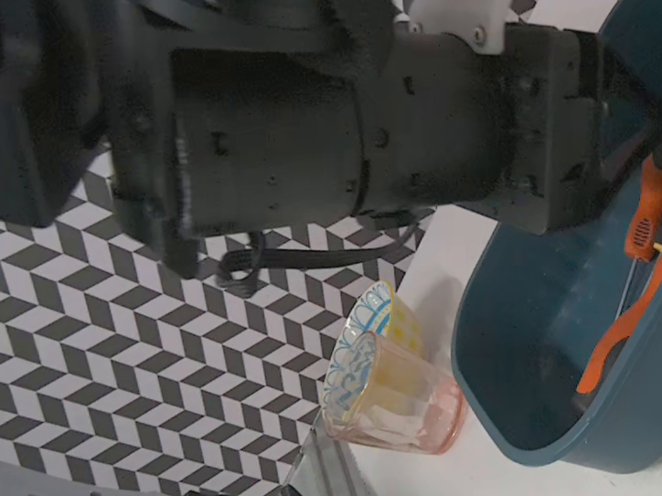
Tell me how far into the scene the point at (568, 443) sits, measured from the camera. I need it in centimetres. 21.2 centimetres
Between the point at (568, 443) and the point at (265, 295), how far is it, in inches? 18.9 inches
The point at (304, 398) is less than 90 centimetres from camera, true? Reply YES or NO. YES
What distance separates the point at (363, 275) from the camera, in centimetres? 68.0 centimetres
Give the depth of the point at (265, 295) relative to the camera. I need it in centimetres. 67.1 centimetres
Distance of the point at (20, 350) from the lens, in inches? 25.7 inches
